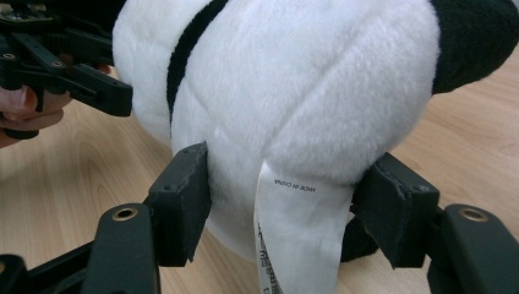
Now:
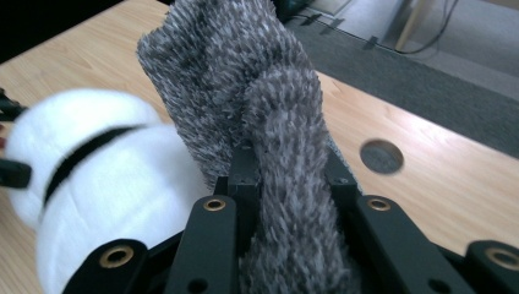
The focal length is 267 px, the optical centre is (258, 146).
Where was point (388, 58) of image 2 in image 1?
out of view
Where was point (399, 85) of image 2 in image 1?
out of view
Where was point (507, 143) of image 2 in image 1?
out of view
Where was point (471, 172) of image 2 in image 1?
out of view
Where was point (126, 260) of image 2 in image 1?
on the gripper
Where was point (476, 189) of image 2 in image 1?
out of view
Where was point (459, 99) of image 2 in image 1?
out of view
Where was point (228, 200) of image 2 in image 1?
on the gripper
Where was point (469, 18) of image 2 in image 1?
out of view
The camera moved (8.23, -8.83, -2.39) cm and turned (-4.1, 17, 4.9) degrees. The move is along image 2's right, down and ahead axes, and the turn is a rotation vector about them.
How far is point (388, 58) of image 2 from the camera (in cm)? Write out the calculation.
Match in image 1: out of view, so can't triangulate
Depth ≈ 139.6 cm
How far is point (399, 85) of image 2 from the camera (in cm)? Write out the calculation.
Match in image 1: out of view, so can't triangulate
Depth ≈ 128.5 cm
